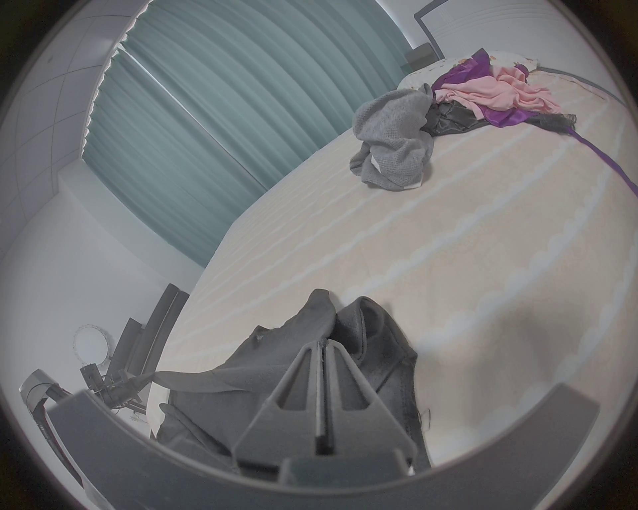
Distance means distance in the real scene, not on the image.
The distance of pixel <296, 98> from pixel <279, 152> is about eighteen inches.
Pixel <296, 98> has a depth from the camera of forty inches.
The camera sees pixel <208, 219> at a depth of seventy-one inches.
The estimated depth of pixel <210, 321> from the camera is sixteen inches.
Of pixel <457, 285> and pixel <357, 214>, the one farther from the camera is pixel <357, 214>.
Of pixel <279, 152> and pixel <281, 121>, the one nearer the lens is pixel <281, 121>.
